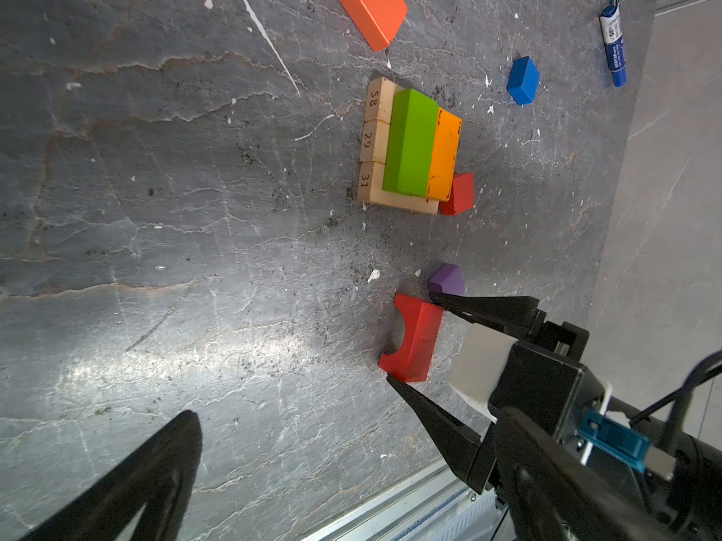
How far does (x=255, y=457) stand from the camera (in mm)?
202

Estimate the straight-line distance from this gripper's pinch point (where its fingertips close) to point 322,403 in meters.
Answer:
0.14

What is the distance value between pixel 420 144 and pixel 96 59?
170mm

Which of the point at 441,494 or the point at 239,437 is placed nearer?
the point at 239,437

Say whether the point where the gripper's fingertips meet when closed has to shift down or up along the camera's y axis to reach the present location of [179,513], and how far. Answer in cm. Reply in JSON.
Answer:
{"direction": "down", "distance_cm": 1.7}

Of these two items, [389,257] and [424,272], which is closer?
[389,257]

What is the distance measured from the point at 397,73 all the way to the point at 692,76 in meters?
0.73

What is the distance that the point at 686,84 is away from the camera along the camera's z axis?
1.912 ft

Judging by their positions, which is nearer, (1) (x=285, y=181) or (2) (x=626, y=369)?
(1) (x=285, y=181)

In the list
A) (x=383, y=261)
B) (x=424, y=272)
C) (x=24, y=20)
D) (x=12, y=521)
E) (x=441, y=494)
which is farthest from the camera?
(x=441, y=494)

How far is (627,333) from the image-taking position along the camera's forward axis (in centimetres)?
64.7

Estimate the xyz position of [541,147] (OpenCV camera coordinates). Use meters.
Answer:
(0.222, -0.143, 0.377)

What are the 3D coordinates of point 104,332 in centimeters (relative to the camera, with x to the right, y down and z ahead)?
(-11.8, 2.7, 13.7)

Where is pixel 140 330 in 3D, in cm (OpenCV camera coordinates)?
(-10.8, 2.7, 14.5)

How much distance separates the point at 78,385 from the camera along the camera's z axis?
0.14 meters

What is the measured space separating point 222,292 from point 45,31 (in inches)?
4.75

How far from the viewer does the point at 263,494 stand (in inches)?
8.34

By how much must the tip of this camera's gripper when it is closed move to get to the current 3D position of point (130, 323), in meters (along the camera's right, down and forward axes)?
(-0.106, -0.023, 0.046)

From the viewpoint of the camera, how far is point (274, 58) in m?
0.16

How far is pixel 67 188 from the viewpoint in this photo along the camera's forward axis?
118 mm

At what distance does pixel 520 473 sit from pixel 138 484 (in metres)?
0.10

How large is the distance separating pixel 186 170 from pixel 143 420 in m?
0.12

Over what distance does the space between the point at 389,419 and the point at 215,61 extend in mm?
282

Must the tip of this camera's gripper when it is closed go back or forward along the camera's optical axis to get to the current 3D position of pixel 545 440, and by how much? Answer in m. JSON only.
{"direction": "back", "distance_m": 0.017}

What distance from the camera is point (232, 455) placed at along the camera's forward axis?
0.624 feet

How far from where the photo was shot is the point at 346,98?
192mm

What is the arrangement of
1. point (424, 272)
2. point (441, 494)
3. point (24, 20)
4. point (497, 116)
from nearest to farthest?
point (24, 20) < point (424, 272) < point (497, 116) < point (441, 494)
